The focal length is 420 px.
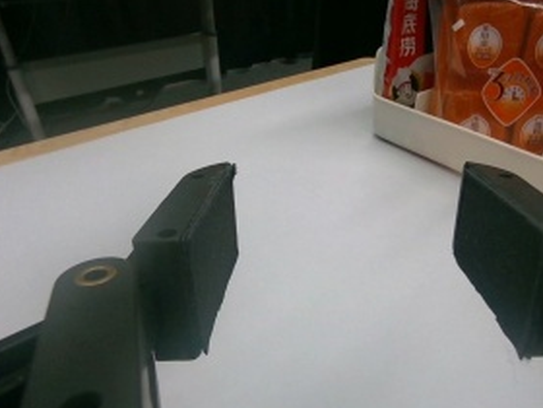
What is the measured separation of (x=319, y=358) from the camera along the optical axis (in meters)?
0.239

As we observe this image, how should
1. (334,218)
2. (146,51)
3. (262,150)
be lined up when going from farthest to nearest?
(146,51) → (262,150) → (334,218)

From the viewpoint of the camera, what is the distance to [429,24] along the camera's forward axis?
1.310ft

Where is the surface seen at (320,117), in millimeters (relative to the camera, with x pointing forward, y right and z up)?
(515, 62, 106)

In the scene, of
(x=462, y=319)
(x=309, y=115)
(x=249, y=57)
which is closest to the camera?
(x=462, y=319)

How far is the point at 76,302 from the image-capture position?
0.069 metres

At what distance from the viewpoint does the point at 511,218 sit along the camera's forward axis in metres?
0.082

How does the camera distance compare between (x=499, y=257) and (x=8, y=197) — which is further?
(x=8, y=197)

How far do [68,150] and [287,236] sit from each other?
0.852ft

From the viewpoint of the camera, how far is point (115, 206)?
367mm

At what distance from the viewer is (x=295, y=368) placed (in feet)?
0.770

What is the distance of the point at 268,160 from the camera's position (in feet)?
1.408

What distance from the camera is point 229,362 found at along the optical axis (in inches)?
9.45

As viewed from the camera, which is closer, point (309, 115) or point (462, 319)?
point (462, 319)

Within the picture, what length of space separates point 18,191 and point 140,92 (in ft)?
6.660

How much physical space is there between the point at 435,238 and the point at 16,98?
1.660 metres

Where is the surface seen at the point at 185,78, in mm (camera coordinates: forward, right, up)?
(2418, -469, 693)

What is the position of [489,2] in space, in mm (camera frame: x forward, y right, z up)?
(350, 191, 176)

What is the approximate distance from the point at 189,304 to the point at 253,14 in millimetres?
2677

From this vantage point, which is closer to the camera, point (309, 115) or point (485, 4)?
point (485, 4)

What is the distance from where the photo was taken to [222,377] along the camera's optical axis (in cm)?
23.2

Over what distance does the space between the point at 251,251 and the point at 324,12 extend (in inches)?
56.70

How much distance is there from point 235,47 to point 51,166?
229.7 cm
